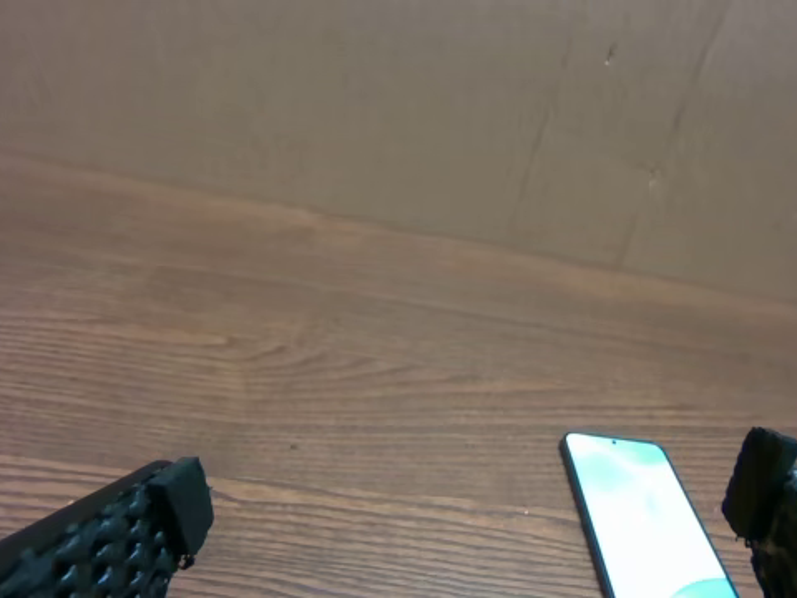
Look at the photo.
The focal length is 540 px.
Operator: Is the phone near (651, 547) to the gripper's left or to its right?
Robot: right
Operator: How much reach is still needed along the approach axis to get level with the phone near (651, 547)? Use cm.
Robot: 14 cm
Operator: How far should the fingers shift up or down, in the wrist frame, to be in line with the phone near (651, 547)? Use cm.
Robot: down: 19 cm
